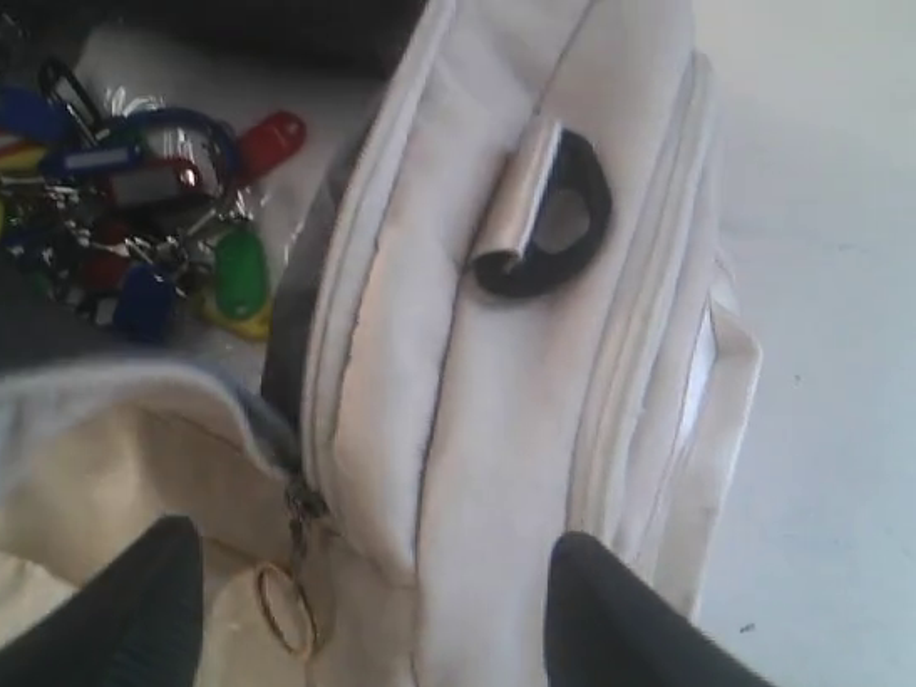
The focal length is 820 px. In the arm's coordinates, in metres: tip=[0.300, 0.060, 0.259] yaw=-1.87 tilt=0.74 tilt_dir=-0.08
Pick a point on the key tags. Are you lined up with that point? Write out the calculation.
Key tags: pixel (123, 203)
Spot straight below the gripper: (480, 651)
Offset right in the image ≈ -0.188 m
Offset up in the image ≈ 0.234 m
Image right, in the arm's axes = (cos(yaw), sin(yaw)) = (cos(-1.87), sin(-1.87)) = (-0.295, -0.956)
Image up, in the arm's axes = (-sin(yaw), cos(yaw)) = (0.956, -0.295)
Move = offset right × image right + offset up × image up = -0.188 × (-0.295, -0.956) + 0.234 × (0.956, -0.295) = (0.279, 0.111) m
New position = tip + move = (0.300, 0.060) + (0.279, 0.111) = (0.579, 0.171) m
Length of the move = √(0.279² + 0.111²) = 0.300 m
Lined up (within 0.02 m)? 0.300 ≥ 0.02, so no
